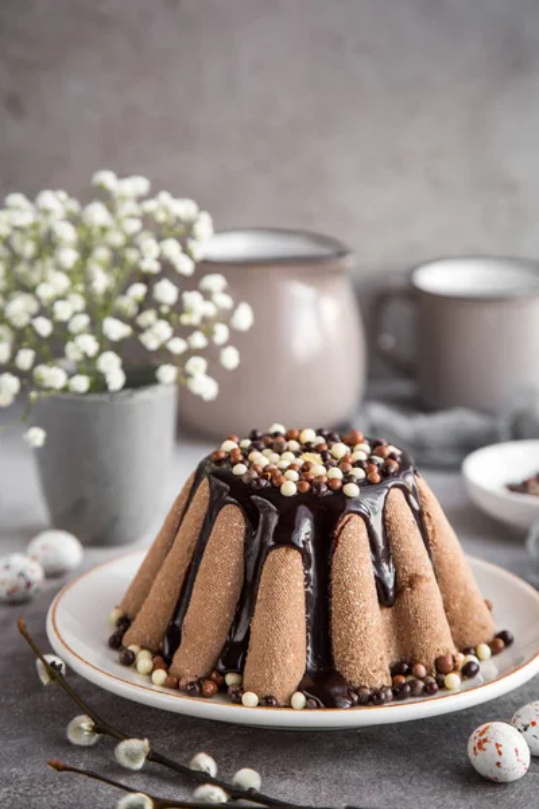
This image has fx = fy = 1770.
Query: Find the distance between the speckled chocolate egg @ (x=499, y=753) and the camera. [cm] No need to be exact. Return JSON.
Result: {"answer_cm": 69}
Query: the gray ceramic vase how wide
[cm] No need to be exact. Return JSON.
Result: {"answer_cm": 7}
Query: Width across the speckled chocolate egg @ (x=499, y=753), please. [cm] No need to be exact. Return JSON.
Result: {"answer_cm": 2}
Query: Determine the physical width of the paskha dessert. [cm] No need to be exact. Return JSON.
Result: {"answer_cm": 14}
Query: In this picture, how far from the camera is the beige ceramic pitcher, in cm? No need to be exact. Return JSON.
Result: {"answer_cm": 105}
